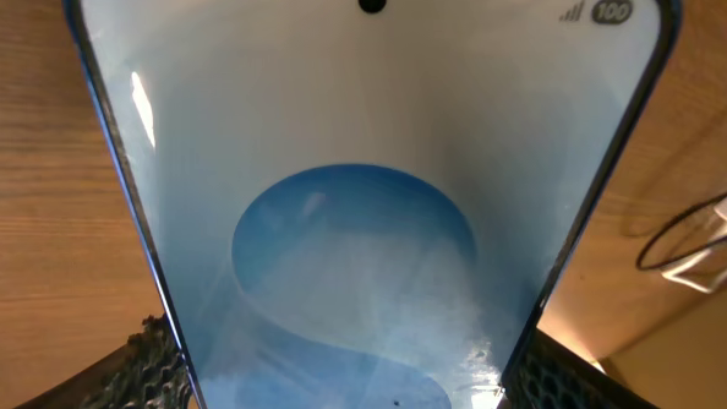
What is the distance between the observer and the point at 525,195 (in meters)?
0.064

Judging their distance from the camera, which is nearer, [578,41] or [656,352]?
[578,41]

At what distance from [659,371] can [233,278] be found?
91.3cm

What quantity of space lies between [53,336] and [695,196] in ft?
1.535

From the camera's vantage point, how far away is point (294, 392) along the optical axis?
0.093m

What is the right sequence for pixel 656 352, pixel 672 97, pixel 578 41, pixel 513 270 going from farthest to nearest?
pixel 656 352 > pixel 672 97 > pixel 513 270 > pixel 578 41

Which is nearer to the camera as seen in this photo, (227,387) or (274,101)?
(274,101)

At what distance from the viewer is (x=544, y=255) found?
70 mm

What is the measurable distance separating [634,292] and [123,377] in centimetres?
57.3

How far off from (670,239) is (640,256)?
3.1 centimetres

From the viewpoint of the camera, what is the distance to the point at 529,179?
62 mm

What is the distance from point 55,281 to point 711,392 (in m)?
0.914

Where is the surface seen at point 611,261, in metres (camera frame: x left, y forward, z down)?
(-0.240, 0.388, 0.055)

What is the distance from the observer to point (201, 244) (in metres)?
0.068

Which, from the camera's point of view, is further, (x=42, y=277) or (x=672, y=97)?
(x=672, y=97)

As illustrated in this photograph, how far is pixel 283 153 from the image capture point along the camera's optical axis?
0.060 metres

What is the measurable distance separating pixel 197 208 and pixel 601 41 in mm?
62

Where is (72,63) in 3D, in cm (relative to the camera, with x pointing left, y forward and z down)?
(8.5, 11.3, -4.1)

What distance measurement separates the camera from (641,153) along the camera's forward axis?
26.0 cm

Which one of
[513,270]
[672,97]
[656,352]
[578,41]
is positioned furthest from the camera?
[656,352]

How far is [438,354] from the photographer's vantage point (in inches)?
3.34

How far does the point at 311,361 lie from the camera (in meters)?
0.086

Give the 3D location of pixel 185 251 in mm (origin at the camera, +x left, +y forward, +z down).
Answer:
(31, 69, 8)
